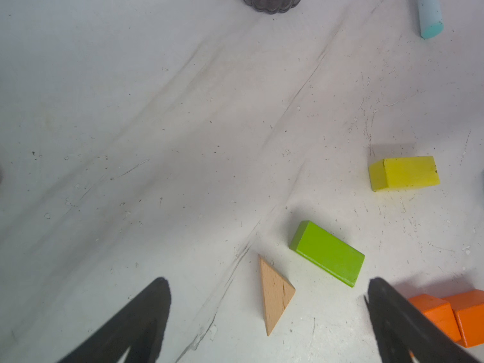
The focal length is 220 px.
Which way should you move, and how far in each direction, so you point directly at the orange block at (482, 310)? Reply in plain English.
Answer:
For a straight-on approach to the orange block at (482, 310), shift the end effector 19.9 cm to the right and 11.6 cm down.
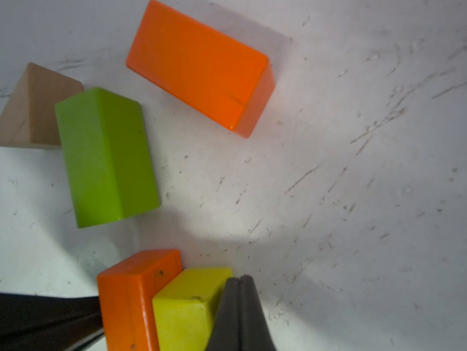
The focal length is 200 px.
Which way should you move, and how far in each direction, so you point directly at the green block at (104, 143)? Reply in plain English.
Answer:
For a straight-on approach to the green block at (104, 143), shift the end effector 6.4 cm to the left and 5.6 cm up.
